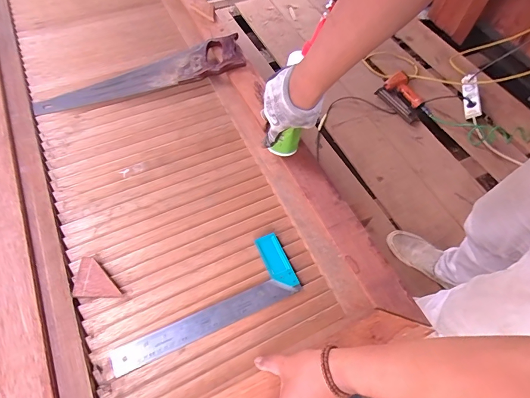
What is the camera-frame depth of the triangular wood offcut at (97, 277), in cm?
54.0
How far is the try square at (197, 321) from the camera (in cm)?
54.1
